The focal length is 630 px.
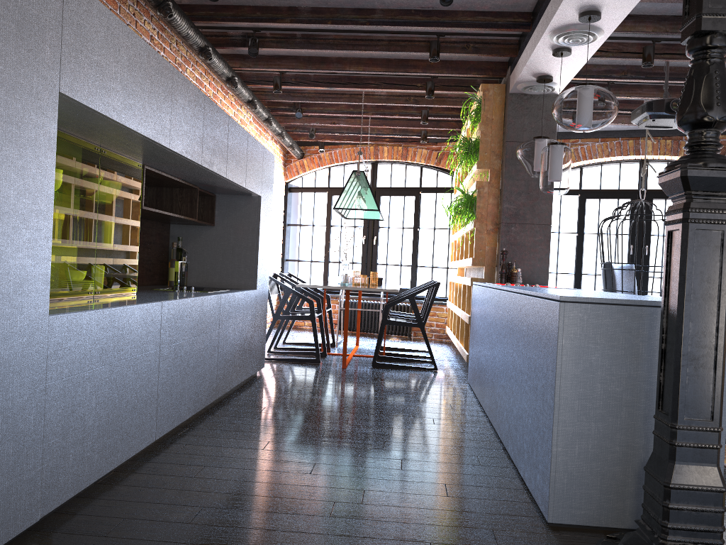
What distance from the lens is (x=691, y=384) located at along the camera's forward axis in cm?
194

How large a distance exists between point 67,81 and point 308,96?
15.2ft

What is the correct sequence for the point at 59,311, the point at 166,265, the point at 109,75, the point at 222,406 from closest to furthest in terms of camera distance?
1. the point at 59,311
2. the point at 109,75
3. the point at 222,406
4. the point at 166,265

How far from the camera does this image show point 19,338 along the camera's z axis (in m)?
1.87

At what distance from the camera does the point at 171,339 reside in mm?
3107

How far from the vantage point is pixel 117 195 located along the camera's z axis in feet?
10.4

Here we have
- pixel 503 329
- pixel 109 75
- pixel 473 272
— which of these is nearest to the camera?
pixel 109 75

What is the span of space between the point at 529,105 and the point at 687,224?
138 inches

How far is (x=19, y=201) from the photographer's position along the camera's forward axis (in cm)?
183

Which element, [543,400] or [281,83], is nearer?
[543,400]

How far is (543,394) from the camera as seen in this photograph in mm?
2460

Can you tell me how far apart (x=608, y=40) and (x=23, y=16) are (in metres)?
4.23

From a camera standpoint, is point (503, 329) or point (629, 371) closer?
point (629, 371)

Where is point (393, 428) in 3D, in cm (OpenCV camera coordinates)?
(18, 87, 359)

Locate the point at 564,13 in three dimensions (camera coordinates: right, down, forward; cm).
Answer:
(115, -150, 359)

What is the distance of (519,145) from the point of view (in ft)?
15.5

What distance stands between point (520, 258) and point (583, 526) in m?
3.13

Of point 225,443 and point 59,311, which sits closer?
point 59,311

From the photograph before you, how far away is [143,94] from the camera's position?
2.64m

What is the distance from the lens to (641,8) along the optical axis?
4185 millimetres

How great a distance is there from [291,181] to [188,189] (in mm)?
4986

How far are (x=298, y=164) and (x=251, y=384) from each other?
200 inches

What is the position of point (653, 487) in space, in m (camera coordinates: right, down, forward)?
(0.93, 0.68, 2.02)
